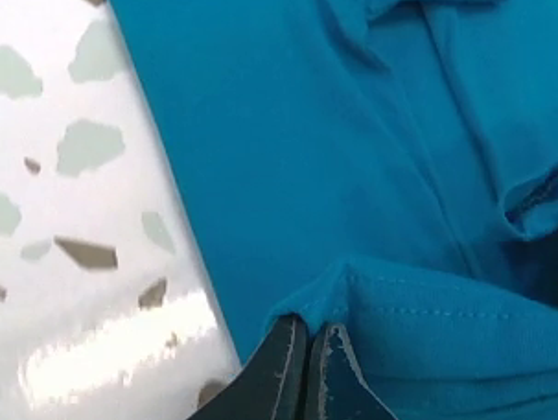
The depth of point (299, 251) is 22.6cm.
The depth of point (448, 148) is 25.0cm.
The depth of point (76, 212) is 21.8cm.
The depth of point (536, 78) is 26.9cm.
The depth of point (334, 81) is 24.5cm.
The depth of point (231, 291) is 21.7cm.
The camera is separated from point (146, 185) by 22.5cm.
